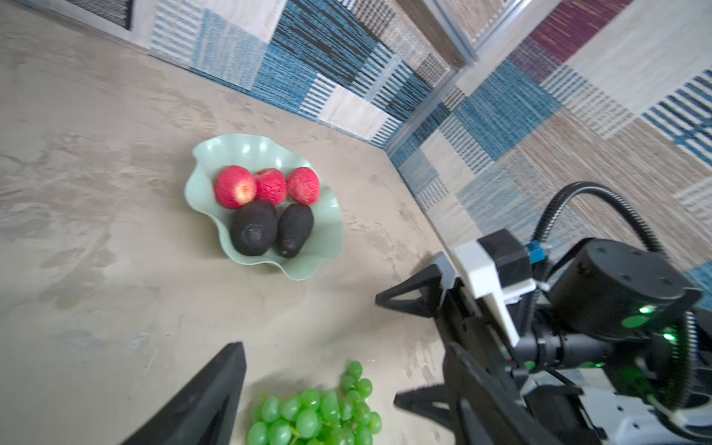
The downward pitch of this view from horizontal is 32 deg.
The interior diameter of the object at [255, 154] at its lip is 208 millimetres.
